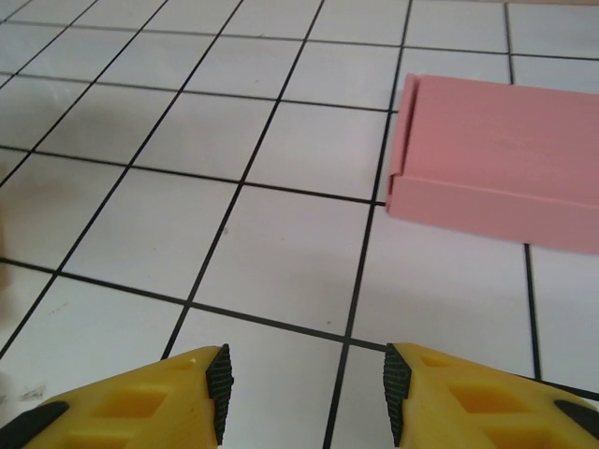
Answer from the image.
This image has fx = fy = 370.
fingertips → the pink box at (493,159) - 19 centimeters
